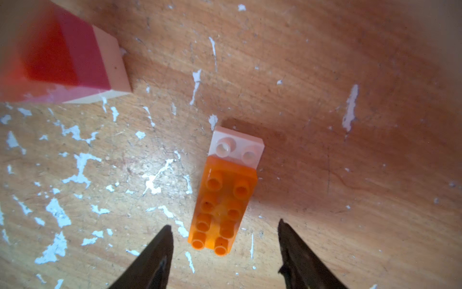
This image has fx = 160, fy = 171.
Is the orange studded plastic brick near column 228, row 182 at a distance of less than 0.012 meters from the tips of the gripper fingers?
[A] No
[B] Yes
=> A
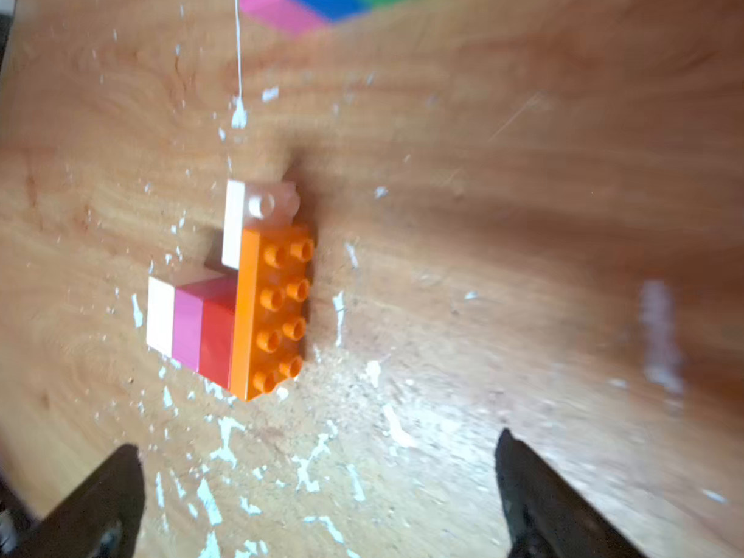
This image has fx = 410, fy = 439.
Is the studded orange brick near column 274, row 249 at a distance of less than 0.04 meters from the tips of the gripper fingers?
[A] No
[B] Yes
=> A
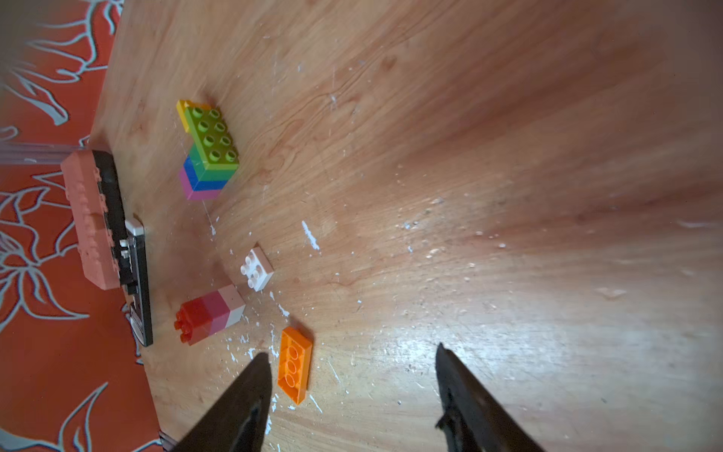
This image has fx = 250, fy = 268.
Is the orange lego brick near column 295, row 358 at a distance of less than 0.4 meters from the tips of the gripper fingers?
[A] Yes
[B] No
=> A
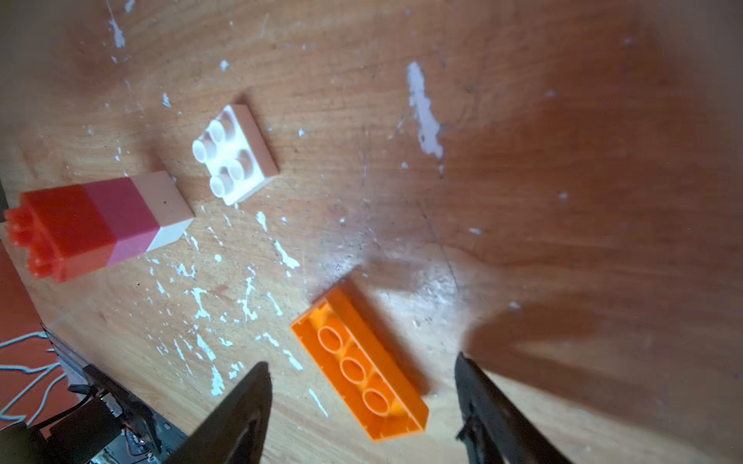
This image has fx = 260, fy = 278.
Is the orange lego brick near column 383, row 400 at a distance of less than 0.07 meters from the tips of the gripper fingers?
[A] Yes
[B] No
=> A
